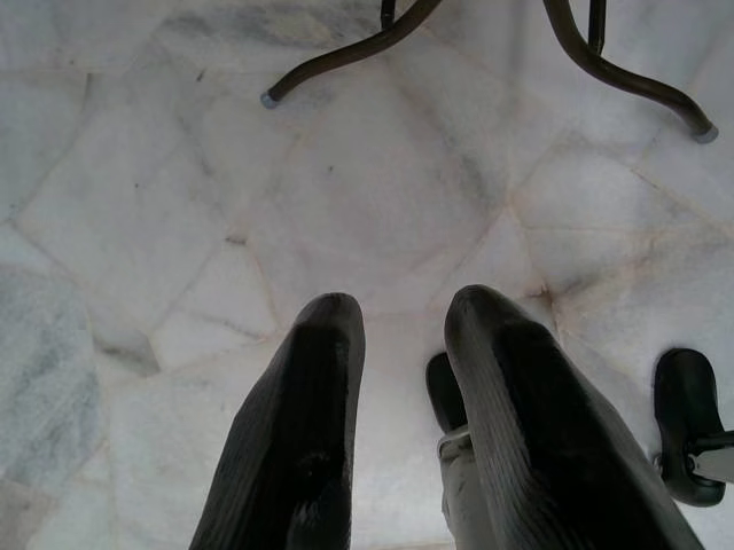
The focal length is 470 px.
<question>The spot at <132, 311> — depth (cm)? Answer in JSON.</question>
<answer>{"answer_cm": 73.3}</answer>
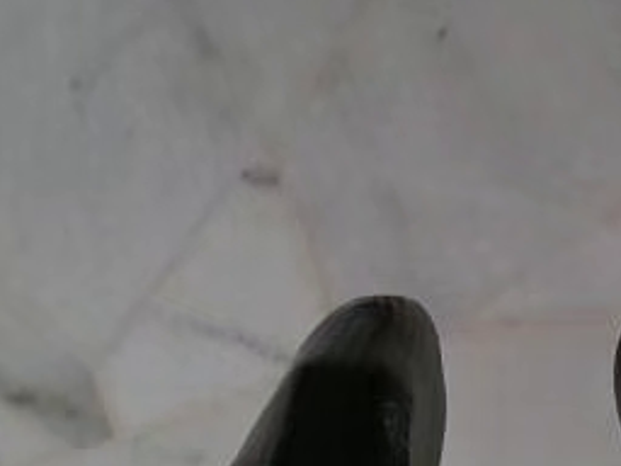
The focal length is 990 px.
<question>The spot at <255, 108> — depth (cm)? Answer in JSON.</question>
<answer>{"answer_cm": 82.2}</answer>
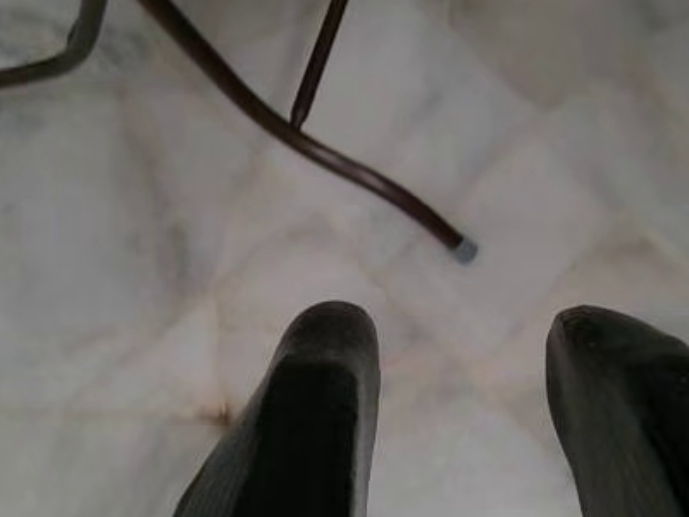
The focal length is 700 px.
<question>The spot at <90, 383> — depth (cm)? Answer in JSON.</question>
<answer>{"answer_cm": 73.3}</answer>
